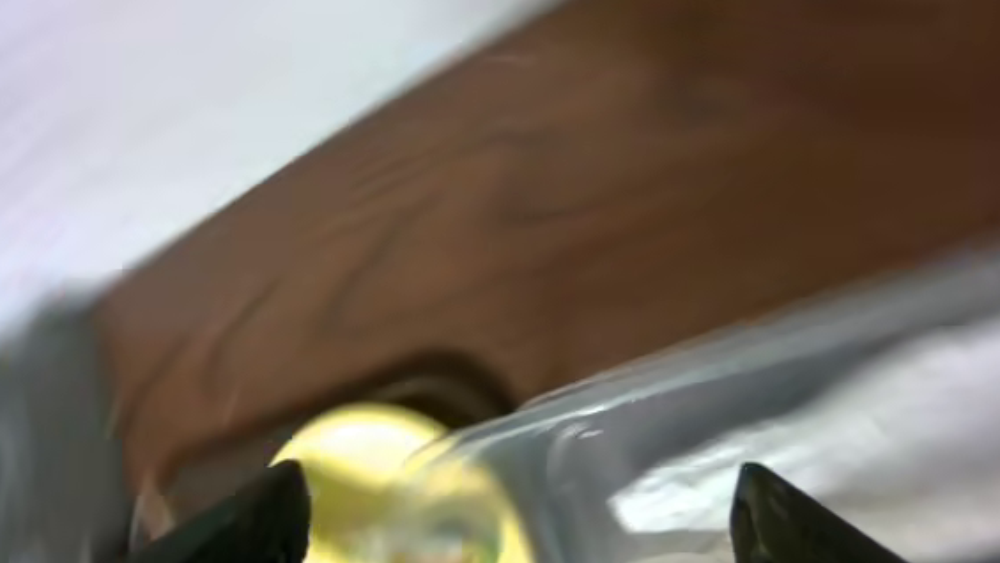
Query: how far ahead of the gripper tips is the yellow plate near 335,473 along its axis
(in cm) Digits only.
Result: 18.8
Query: On which side, left or right, of the fingers is the yellow plate near 335,473?
Result: left
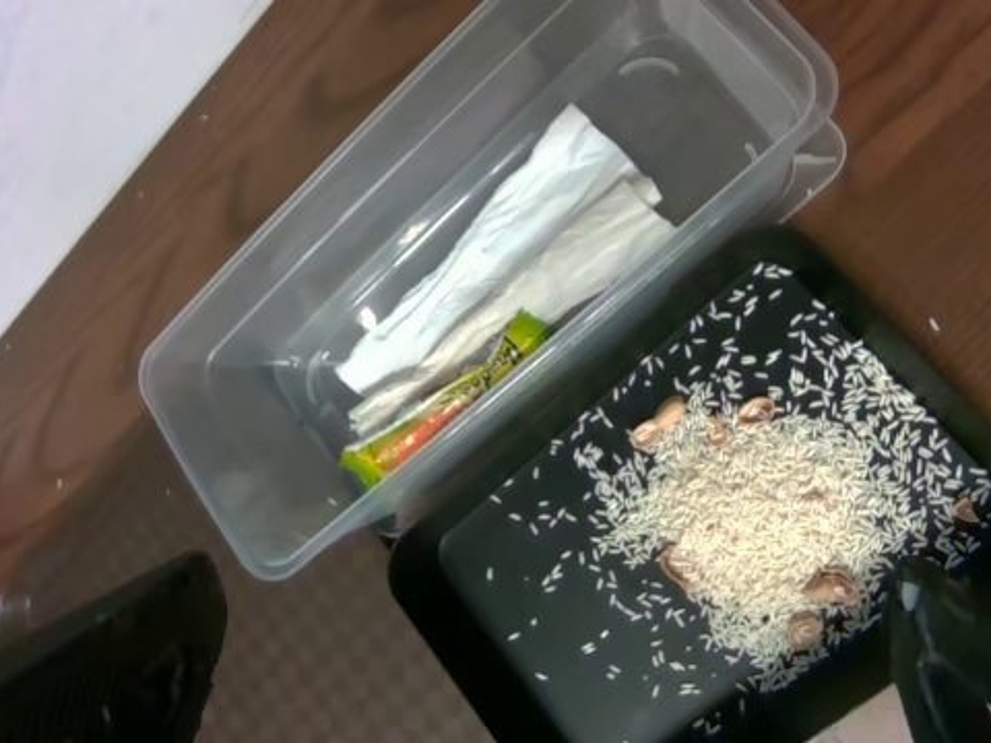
Query: how far ahead of the gripper tips is the glossy black rectangular tray near 510,661 along its axis
(in cm) Digits only.
Result: 19.5
Query: On which side, left or right, of the fingers is the white rice scraps near 758,506?
Result: right
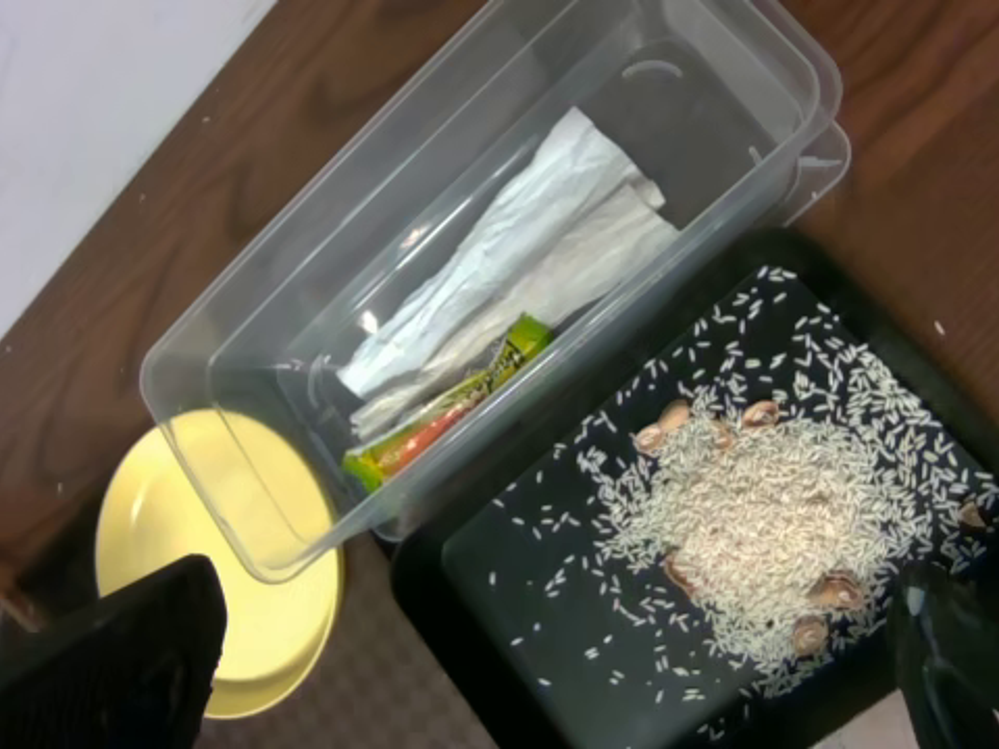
Query: how far ahead of the gripper tips is the white napkin near 510,248 along its axis
(in cm) Digits only.
Result: 28.3
Query: On which side, left or right, of the fingers is the white napkin near 510,248?
Result: left
